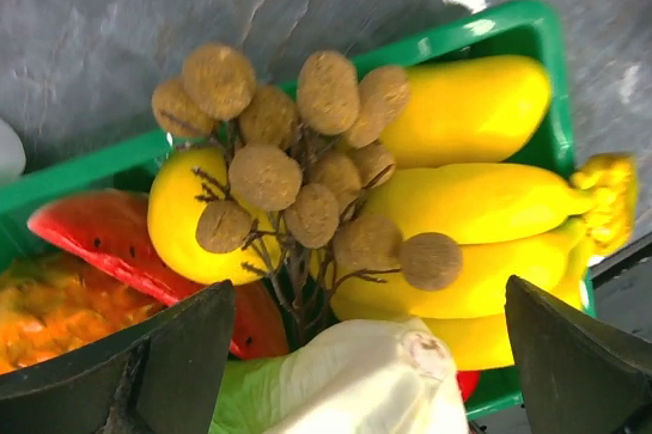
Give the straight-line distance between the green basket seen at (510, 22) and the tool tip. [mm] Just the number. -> 143
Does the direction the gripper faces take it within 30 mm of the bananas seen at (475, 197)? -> no
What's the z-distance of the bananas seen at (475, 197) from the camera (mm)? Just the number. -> 202
